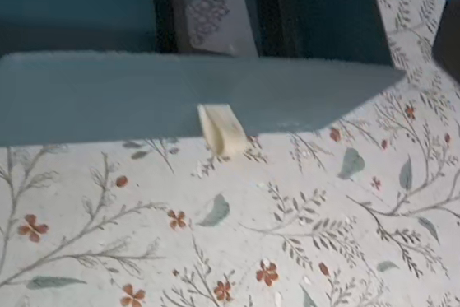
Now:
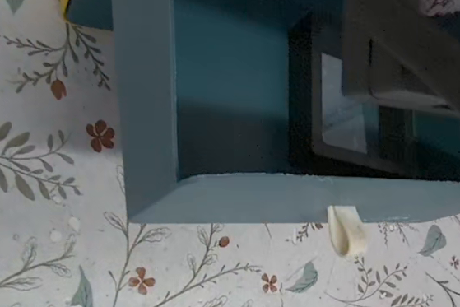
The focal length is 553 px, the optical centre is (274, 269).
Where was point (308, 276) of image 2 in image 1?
[219, 208]
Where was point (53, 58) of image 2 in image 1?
out of view
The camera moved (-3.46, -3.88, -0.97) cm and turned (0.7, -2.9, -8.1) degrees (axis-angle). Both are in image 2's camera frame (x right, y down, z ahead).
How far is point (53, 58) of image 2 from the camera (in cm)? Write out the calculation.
Same point in image 1: out of view, so can't triangulate
Depth by eye ≈ 29.4 cm
